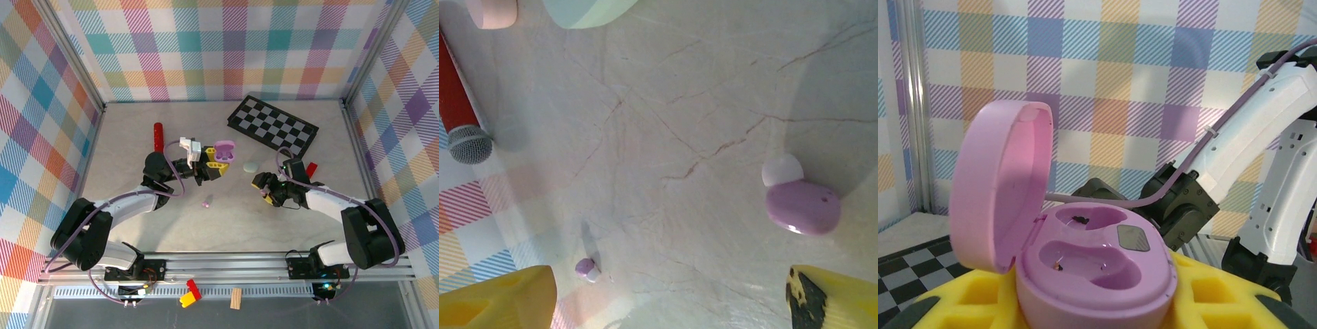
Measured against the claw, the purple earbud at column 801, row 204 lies right.
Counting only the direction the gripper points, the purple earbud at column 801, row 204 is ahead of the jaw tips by 6 mm.
